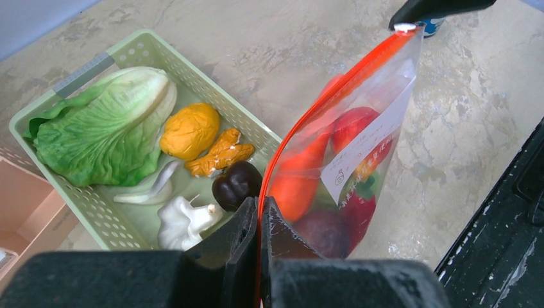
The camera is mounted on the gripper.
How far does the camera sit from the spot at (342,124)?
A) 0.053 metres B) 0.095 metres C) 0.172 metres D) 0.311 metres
C

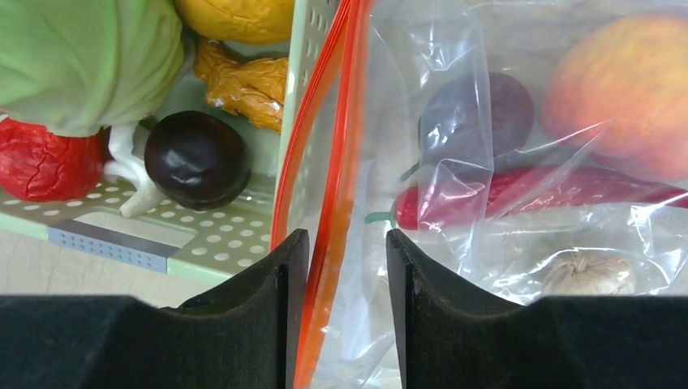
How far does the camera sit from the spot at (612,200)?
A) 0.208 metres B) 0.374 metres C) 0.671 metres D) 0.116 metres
A

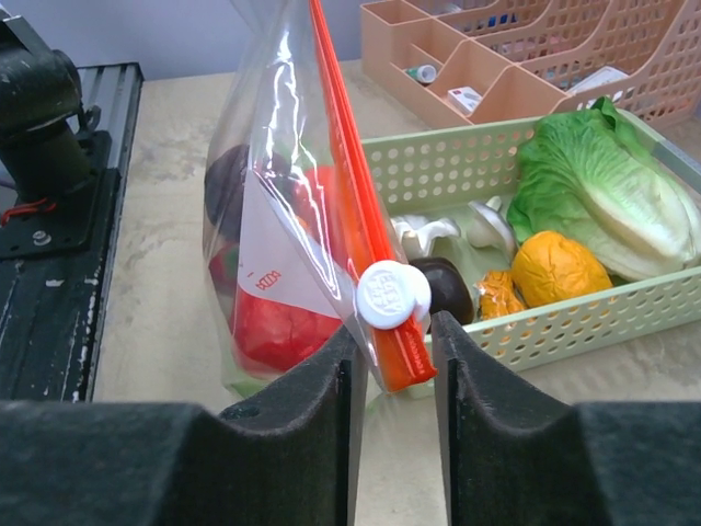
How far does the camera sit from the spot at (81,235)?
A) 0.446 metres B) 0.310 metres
A

